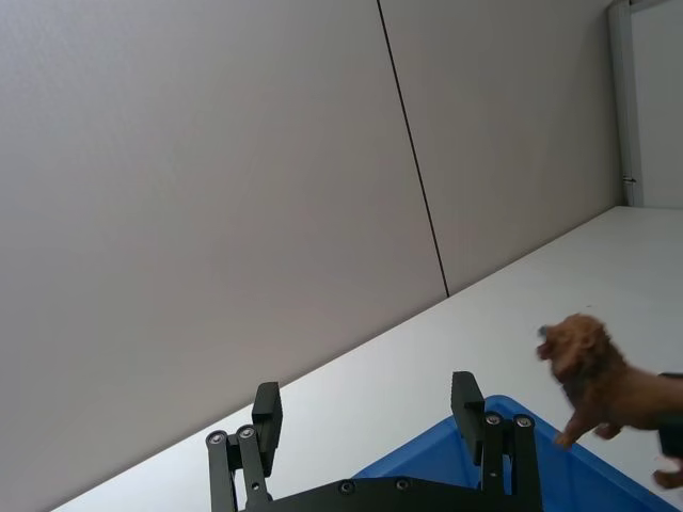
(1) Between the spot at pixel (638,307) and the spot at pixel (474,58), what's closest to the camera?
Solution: spot at pixel (638,307)
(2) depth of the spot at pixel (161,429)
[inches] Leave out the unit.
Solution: 20
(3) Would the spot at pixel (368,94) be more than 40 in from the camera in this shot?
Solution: no
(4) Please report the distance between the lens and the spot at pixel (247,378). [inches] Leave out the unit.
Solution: 21
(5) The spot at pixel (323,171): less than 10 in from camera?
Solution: no
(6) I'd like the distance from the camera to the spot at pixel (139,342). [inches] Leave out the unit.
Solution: 19
